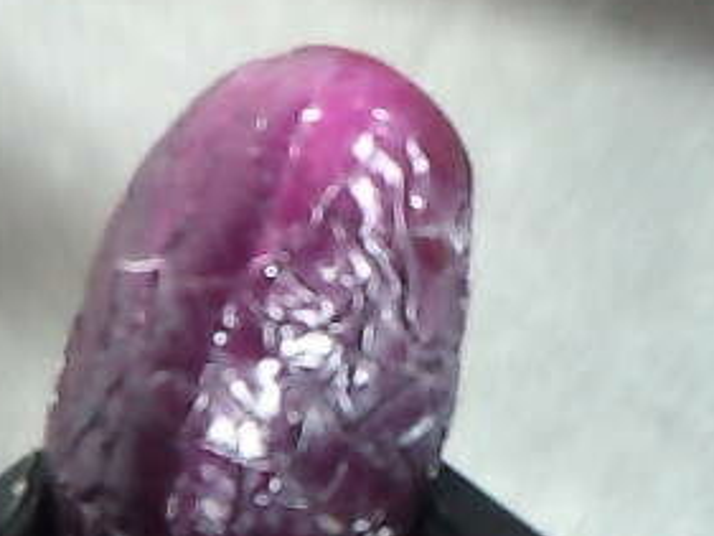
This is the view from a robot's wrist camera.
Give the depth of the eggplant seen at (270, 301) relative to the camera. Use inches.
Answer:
3.9 inches
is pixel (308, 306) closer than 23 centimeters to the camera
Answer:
Yes
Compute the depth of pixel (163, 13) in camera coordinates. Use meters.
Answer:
0.380 meters
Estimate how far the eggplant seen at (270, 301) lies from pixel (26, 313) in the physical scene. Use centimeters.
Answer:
26.9 centimeters
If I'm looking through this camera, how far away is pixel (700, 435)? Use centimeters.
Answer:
34.2 centimeters
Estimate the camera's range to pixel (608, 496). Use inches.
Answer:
13.3 inches
